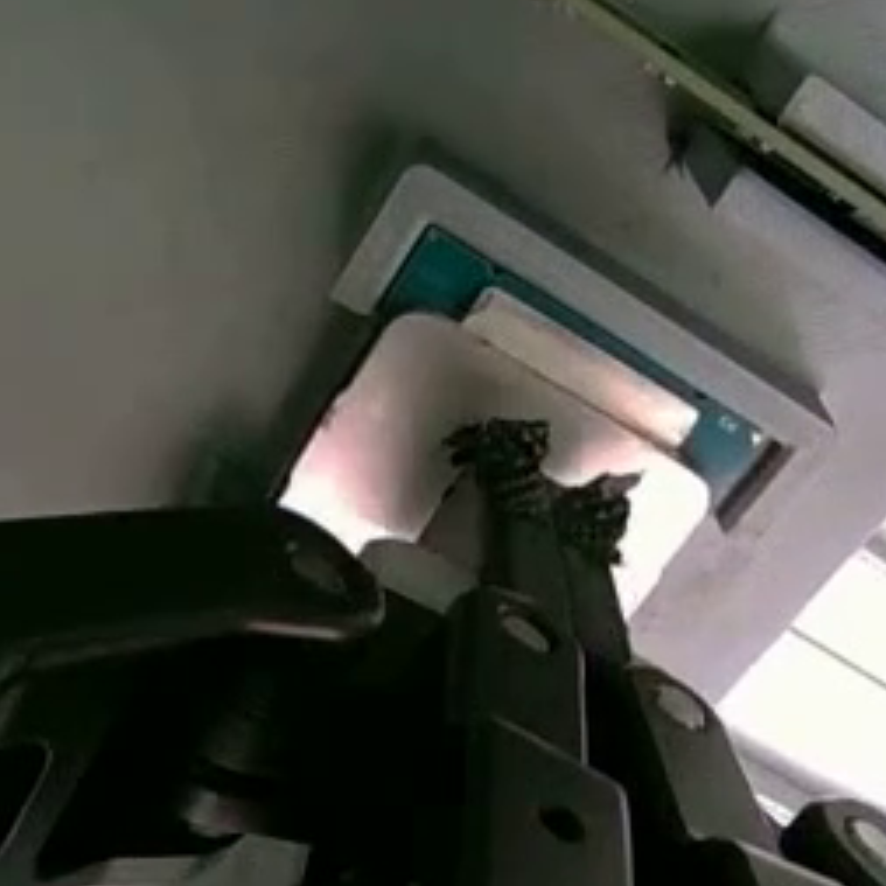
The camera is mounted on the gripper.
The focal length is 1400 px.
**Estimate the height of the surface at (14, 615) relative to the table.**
It's 84 mm up.

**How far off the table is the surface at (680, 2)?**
Its height is 0 mm.

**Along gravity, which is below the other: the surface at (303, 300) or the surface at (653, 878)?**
The surface at (303, 300) is lower.

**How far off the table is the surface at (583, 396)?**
It's 15 mm up.

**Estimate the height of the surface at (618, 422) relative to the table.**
It's 17 mm up.

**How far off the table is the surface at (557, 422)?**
It's 17 mm up.

